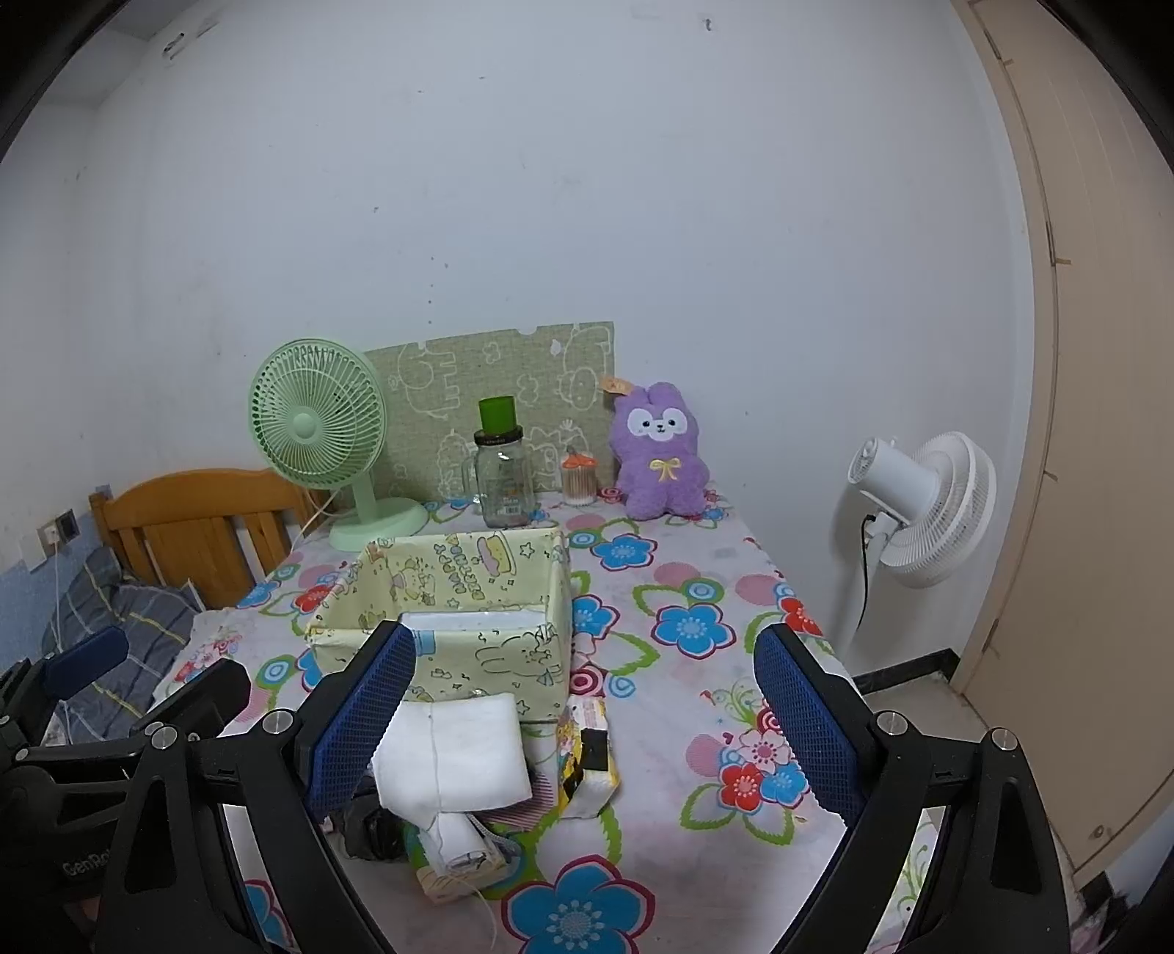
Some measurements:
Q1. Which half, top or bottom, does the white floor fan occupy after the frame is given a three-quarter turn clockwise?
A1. top

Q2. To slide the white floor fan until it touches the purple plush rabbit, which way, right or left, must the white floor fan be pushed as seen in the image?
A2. left

